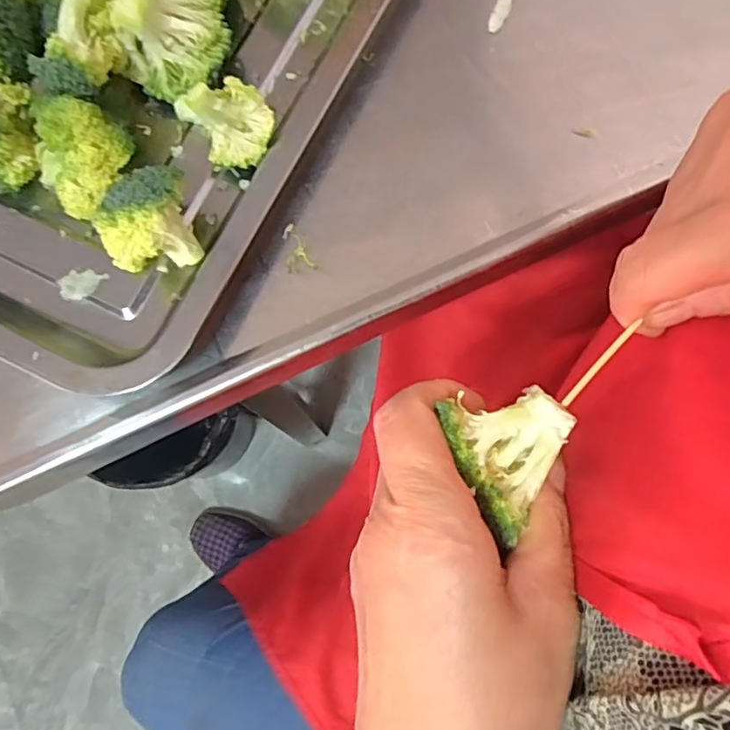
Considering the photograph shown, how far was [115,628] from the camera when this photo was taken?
3.044ft

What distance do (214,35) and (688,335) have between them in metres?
0.22

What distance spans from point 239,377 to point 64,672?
2.955 ft

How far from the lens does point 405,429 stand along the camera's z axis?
0.592 ft

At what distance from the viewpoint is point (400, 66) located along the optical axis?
0.27 m

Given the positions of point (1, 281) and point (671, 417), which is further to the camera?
point (1, 281)

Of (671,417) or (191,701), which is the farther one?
(191,701)

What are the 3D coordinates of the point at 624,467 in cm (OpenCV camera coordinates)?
(8.2, 3.2, 18.6)

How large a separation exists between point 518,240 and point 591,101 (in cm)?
7.4

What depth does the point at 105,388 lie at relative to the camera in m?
0.23

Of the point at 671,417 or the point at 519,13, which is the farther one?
the point at 519,13

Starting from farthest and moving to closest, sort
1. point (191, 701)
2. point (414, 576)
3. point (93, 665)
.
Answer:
point (93, 665)
point (191, 701)
point (414, 576)

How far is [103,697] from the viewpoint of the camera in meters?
0.90

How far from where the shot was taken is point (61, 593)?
0.94 meters

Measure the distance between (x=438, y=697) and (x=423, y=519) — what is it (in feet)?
0.15

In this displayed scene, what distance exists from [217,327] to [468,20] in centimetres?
18.4

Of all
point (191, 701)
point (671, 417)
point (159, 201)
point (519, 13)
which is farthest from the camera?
point (191, 701)

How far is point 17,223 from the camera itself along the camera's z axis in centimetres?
26.1

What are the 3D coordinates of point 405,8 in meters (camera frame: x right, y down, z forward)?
(0.019, -0.169, 0.281)

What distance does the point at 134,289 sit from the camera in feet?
0.83

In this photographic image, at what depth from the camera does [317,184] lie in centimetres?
26.4

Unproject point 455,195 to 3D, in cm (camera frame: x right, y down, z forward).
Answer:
(4.0, -7.4, 25.9)

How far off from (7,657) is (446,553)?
1021 millimetres
